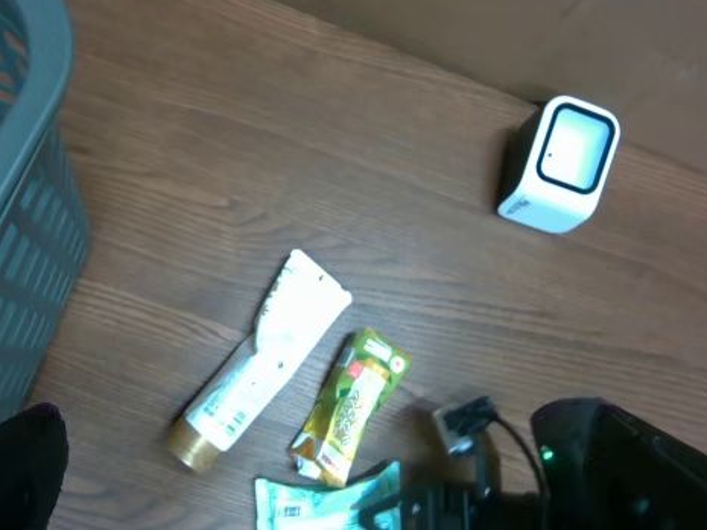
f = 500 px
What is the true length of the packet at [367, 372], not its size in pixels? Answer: 0.136 metres.
